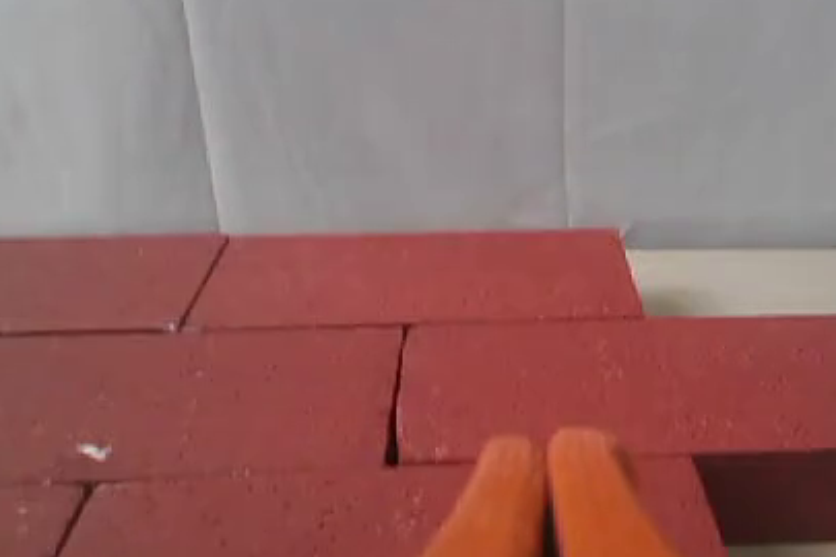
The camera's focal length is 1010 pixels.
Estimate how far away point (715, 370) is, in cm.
48.3
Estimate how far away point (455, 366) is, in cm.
48.3
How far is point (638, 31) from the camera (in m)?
0.685
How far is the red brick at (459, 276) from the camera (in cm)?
55.9
